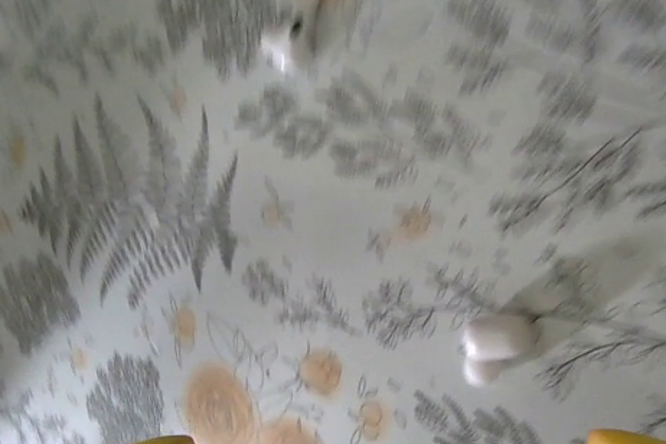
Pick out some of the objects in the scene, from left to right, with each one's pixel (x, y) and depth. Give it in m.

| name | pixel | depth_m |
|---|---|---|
| small white object | [290, 48] | 0.206 |
| small white object | [476, 374] | 0.182 |
| small white object | [489, 338] | 0.175 |

